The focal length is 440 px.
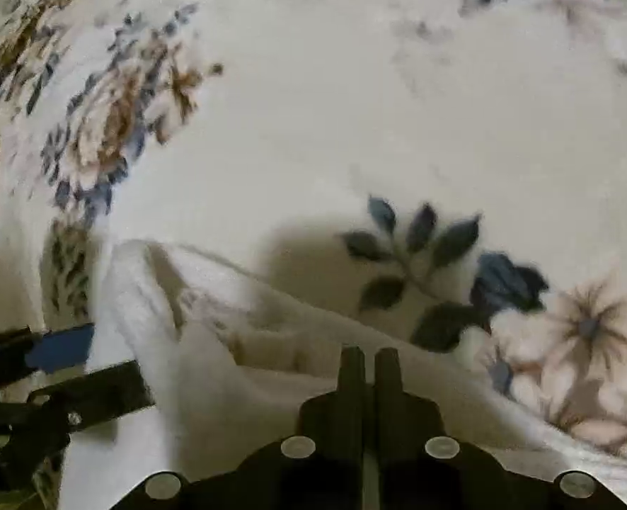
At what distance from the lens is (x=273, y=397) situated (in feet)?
0.390

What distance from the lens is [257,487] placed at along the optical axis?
0.066m

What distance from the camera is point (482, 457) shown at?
66 millimetres

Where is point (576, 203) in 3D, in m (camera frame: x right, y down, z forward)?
(0.070, -0.014, 0.101)

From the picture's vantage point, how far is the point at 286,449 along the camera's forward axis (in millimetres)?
75

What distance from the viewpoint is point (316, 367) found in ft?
0.422

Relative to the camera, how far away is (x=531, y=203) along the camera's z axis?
0.108 meters

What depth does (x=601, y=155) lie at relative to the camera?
0.327 feet

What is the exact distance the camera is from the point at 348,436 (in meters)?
0.077

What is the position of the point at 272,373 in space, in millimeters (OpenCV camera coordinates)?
(-12, 35, 125)

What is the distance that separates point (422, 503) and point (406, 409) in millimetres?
23

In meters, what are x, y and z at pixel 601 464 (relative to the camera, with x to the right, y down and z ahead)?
(0.069, 0.053, 0.082)

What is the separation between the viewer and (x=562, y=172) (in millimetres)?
105

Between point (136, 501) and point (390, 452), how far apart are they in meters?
0.047
